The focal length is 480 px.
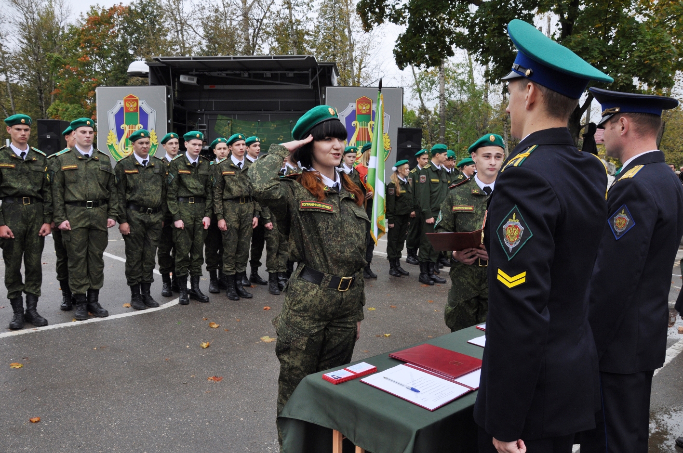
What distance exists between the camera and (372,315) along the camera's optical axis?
20.0 ft

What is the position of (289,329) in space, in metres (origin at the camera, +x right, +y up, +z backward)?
(-0.28, -0.56, -2.64)

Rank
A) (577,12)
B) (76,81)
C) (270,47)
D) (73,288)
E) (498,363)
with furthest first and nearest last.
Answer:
1. (76,81)
2. (270,47)
3. (577,12)
4. (73,288)
5. (498,363)

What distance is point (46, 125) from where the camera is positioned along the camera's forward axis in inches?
518

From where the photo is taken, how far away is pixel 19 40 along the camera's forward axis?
34094 millimetres

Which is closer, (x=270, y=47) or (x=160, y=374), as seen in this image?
(x=160, y=374)

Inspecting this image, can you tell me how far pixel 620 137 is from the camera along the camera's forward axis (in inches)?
102

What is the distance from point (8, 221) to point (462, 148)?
28310 mm

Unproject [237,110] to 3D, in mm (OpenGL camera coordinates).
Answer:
(-3133, 3511, -14656)

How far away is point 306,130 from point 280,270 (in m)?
4.85

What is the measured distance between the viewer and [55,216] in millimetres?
5473

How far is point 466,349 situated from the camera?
8.00ft

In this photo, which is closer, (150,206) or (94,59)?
(150,206)

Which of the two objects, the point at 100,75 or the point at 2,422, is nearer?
the point at 2,422

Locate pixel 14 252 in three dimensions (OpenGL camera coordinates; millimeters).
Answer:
(-3562, -283, -5277)

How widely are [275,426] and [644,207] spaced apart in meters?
2.62

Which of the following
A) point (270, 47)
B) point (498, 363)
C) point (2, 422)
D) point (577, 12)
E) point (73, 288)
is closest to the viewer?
point (498, 363)

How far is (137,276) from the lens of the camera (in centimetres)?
620

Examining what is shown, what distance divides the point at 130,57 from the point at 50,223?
3229cm

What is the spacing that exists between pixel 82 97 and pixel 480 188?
3714 centimetres

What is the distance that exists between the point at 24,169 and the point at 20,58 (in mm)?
36553

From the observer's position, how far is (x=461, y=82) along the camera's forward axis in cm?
3055

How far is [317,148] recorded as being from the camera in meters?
2.66
